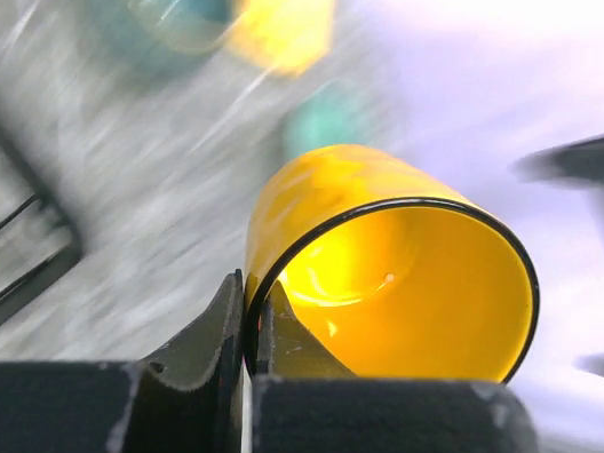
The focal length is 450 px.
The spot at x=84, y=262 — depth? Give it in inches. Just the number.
12.2
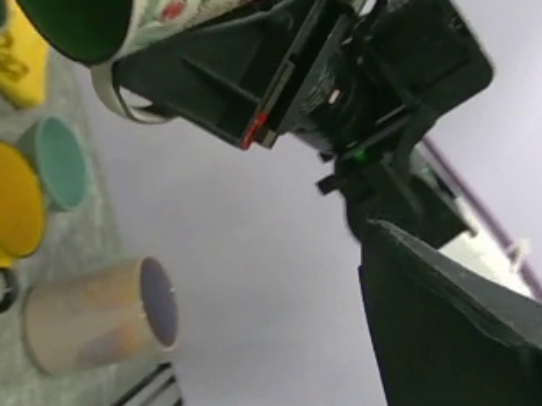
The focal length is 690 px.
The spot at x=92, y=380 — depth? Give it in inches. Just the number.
26.9
